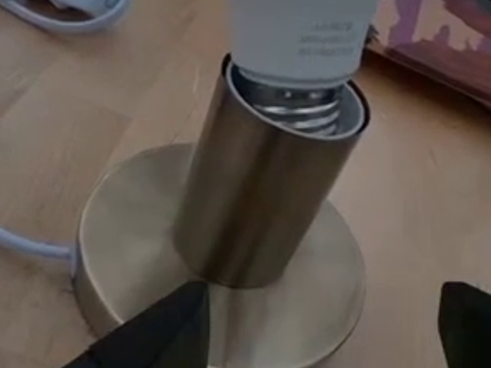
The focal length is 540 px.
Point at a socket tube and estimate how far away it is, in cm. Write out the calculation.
Location: (260, 182)
Edge pixels: (193, 155), (325, 196)
Apparent size = √((325 - 193)² + (196 - 155)²) = 138 px
Actual size ≈ 3.8 cm
Depth = focal length × actual size / apparent size = 540 × 3.8 / 138 = 14.9 cm
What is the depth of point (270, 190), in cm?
13.9
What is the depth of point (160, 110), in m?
0.24
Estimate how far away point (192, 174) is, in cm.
15.5
